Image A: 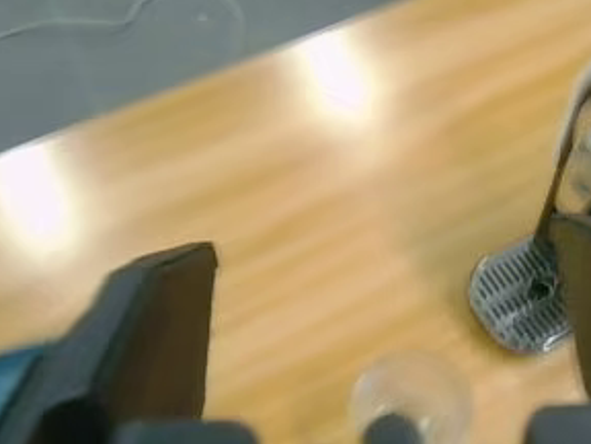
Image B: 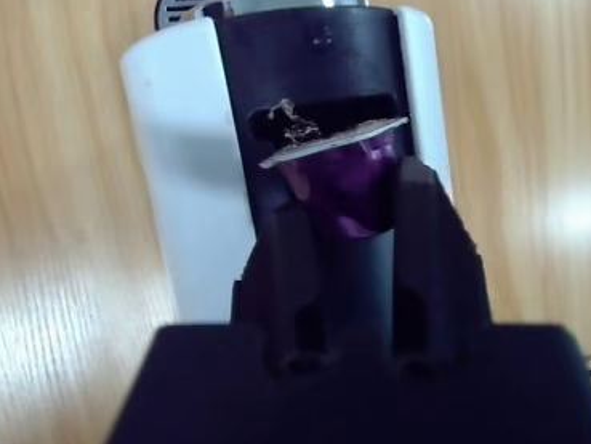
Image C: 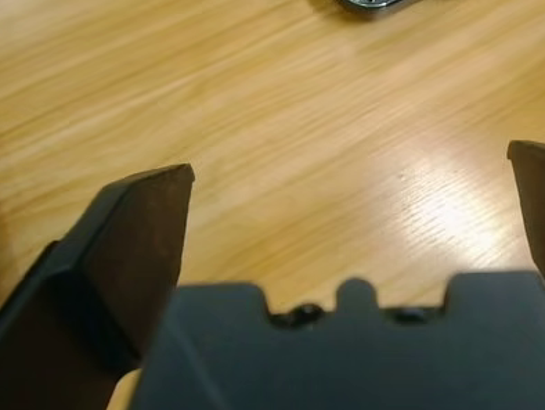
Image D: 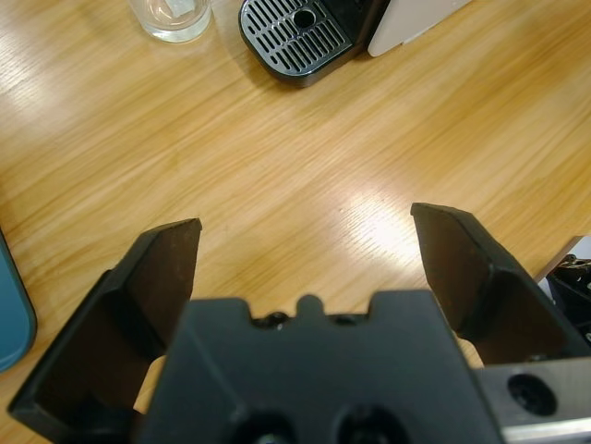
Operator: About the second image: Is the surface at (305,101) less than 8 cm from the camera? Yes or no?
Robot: no
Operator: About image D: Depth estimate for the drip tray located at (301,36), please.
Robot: 23.1 cm
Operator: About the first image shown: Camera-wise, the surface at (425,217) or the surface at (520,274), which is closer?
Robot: the surface at (520,274)
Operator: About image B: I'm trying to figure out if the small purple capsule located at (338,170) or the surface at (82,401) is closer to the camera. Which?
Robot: the small purple capsule located at (338,170)
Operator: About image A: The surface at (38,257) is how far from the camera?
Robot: 54.8 cm
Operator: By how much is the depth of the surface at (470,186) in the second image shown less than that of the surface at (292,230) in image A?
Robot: 14.5 cm
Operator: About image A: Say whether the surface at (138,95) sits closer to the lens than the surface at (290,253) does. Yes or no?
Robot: no
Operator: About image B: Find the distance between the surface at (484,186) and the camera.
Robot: 38.5 cm
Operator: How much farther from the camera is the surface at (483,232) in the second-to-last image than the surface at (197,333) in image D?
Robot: 23.2 cm
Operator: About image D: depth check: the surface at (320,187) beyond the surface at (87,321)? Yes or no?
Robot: yes
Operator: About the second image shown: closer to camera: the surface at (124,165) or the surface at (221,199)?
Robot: the surface at (221,199)
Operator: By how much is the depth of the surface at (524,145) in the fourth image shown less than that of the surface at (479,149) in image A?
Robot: 26.1 cm
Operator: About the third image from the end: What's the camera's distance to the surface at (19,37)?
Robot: 30.3 cm
